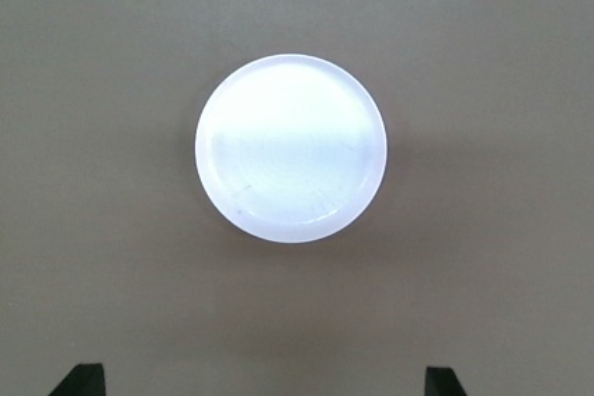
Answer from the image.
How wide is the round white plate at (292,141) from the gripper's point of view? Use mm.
Around 182 millimetres, I'd say.
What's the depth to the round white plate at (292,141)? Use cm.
Maybe 53.0 centimetres.
